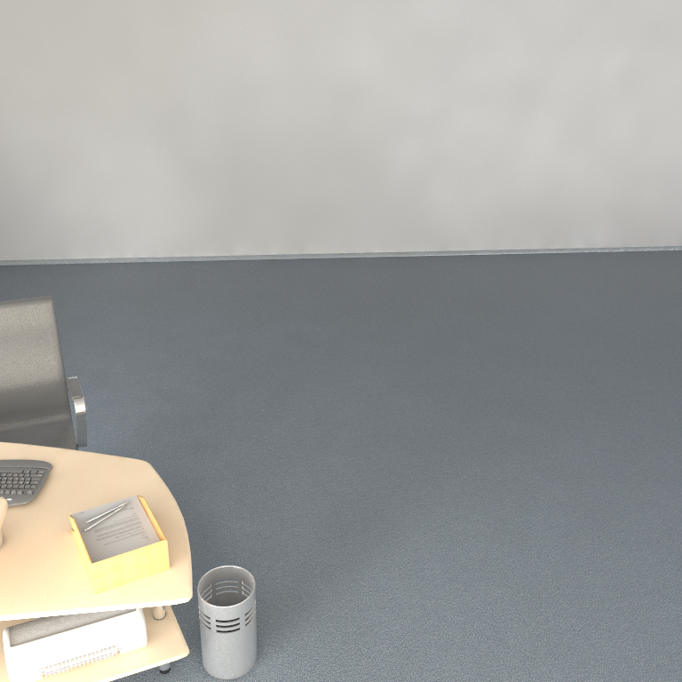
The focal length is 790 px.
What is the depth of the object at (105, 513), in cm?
252.8
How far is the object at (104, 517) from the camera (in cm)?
250.2
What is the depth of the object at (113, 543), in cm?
244.6
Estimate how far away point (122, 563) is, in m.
2.44
